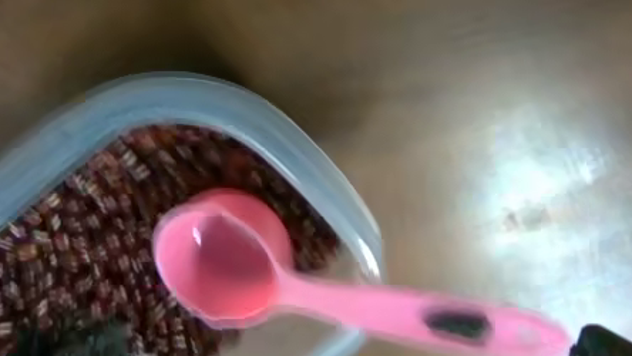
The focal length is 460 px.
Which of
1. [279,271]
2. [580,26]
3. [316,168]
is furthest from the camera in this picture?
[580,26]

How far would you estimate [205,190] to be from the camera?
0.575 feet

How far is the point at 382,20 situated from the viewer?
7.26 inches

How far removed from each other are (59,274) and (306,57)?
12.5 centimetres

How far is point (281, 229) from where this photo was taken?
0.576ft

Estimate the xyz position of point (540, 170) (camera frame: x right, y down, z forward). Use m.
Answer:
(0.110, -0.004, 0.219)

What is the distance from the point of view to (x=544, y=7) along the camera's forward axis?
0.183 m

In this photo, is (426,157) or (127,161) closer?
(127,161)

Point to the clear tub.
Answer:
(316, 163)

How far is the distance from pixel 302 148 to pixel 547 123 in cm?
13.5

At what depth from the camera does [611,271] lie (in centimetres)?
25.0

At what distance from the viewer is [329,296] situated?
156mm

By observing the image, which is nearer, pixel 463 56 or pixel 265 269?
pixel 265 269

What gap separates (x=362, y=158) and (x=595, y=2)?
0.119 metres

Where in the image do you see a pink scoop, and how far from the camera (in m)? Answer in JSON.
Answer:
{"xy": [224, 262], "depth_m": 0.172}

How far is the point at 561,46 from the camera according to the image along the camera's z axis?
0.191 meters

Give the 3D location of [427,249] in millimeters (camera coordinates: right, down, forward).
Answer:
(59, 37, 238)

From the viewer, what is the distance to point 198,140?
167 mm

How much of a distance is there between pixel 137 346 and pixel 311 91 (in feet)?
0.412
